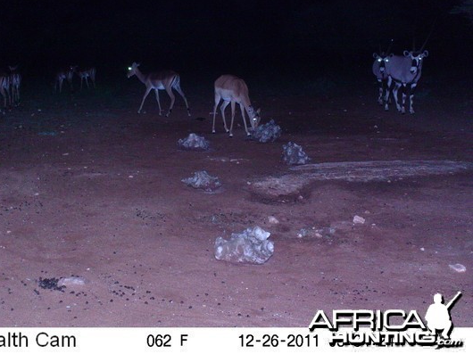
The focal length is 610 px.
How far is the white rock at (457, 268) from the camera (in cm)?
656.6
